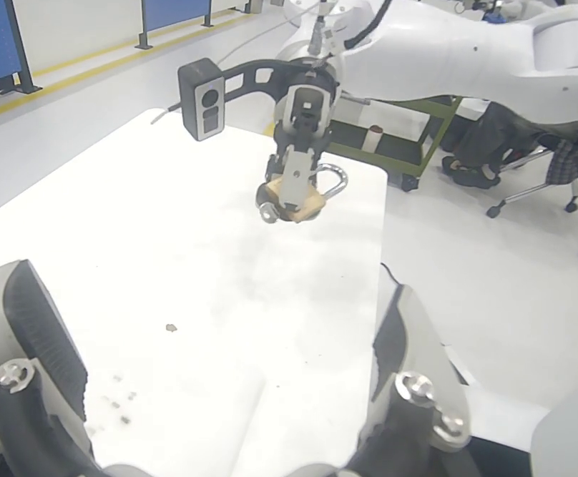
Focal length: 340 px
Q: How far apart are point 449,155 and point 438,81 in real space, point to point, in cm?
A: 234.4 centimeters
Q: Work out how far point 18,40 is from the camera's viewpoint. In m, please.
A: 1.975 meters
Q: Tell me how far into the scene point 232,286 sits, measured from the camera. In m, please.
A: 0.464 meters
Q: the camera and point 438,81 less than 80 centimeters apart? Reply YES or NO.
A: YES
